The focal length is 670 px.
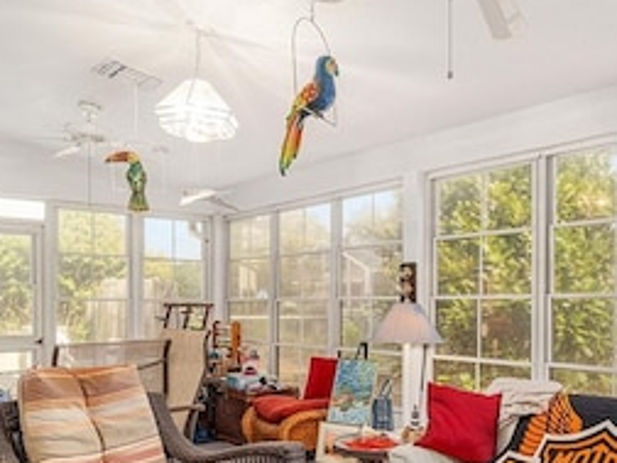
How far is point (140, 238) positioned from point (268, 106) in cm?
315

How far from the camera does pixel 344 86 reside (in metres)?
4.45

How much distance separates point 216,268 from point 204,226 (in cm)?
48

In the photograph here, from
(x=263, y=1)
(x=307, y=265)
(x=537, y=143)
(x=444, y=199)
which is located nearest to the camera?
(x=263, y=1)

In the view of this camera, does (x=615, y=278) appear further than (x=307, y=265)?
No

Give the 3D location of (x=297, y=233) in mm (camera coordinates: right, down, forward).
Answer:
(-43, 49, 6963)

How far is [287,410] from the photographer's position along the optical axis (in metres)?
5.32

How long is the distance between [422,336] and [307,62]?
1.74 meters

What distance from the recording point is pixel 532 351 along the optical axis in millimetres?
4166

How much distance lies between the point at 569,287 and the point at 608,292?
12.3 inches

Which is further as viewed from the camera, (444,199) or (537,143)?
(444,199)

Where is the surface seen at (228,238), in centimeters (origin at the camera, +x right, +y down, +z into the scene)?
(-80, 12, 808)

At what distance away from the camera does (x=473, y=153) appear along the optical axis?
4766 mm

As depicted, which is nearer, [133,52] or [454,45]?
[454,45]

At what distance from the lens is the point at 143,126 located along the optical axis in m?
6.03

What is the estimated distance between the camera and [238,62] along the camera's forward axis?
431 cm

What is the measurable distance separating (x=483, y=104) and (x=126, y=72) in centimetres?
227

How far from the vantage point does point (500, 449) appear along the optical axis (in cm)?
322

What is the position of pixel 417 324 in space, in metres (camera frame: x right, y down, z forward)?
(0.67, 0.56, 3.95)

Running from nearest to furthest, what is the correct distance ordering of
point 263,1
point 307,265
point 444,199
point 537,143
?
point 263,1, point 537,143, point 444,199, point 307,265

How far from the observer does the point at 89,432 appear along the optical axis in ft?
9.65

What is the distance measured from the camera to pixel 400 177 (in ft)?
18.0

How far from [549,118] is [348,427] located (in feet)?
7.84
